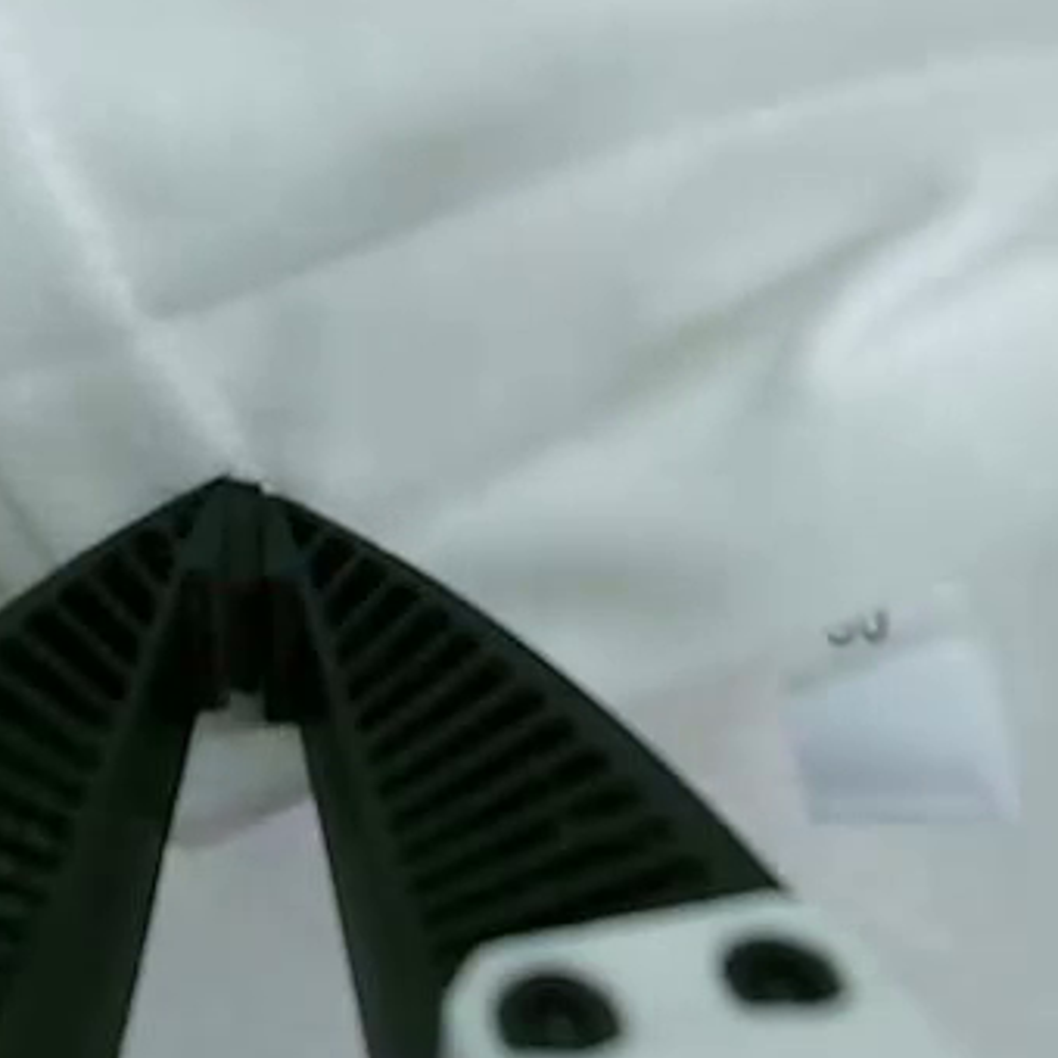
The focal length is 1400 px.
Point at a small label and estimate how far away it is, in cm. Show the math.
Pixel: (894, 701)
Edge pixels: (795, 746), (1001, 701)
Apparent span = √((1001 - 795)² + (746 - 701)²) = 211 px
True span ≈ 1.8 cm
Depth = focal length · true span / apparent span = 1400 · 1.8 / 211 = 11.9 cm
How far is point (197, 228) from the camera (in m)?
0.139
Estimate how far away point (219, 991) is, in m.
0.139
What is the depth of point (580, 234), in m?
0.144
